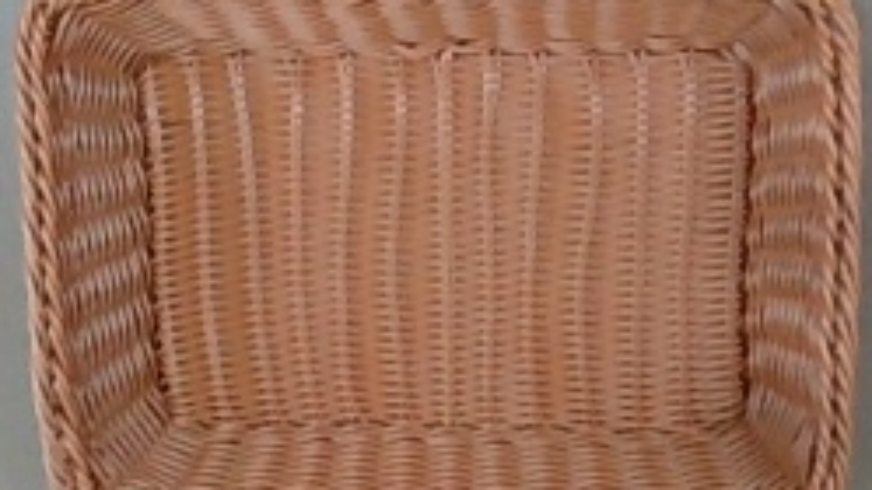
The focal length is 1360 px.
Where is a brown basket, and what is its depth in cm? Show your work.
Pixel: (421, 243)
Opposite edges: (29, 250), (856, 250)
Span in pixels = 856 - 29 = 827 px
True span ≈ 34.4 cm
Depth = focal length · true span / span in pixels = 1360 · 34.4 / 827 = 56.6 cm
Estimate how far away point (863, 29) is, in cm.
60.3
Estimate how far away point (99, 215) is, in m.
0.597
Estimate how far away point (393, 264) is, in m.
0.625
